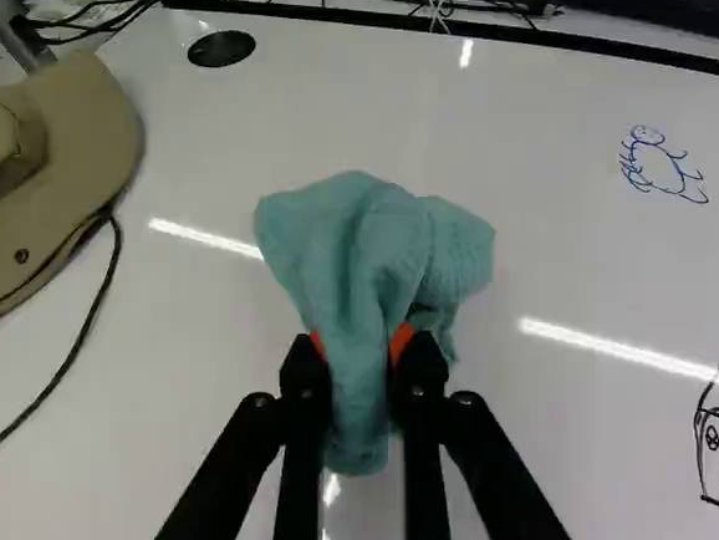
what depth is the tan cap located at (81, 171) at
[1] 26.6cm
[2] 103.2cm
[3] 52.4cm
1
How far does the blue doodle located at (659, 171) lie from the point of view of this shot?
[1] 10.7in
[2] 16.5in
1
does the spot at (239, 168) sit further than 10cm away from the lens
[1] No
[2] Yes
2
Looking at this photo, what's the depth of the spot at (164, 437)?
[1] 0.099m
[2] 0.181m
2
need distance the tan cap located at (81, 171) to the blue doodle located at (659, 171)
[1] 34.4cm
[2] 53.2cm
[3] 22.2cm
2
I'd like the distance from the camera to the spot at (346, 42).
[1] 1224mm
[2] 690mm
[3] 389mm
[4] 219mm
3
